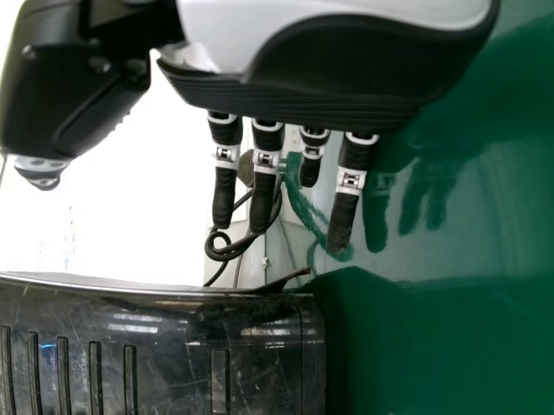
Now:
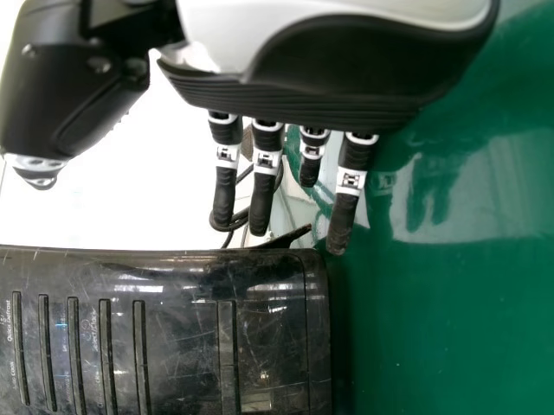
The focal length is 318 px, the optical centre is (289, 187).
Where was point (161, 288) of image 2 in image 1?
[153, 332]
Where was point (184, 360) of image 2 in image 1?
[176, 406]
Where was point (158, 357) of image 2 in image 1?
[149, 402]
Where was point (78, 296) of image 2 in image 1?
[68, 337]
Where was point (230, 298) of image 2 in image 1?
[224, 347]
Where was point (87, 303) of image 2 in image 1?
[77, 344]
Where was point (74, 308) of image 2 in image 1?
[64, 348]
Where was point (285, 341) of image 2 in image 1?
[279, 391]
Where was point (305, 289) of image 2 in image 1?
[301, 338]
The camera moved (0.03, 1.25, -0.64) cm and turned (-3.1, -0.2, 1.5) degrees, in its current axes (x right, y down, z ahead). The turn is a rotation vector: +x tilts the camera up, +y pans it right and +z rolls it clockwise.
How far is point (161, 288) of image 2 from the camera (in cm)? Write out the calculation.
Match in image 1: (153, 332)
Lens distortion: too large to triangulate
Depth ≈ 12.4 cm
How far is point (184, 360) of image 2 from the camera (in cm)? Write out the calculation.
Match in image 1: (176, 406)
Lens distortion: too large to triangulate
Depth ≈ 11.3 cm
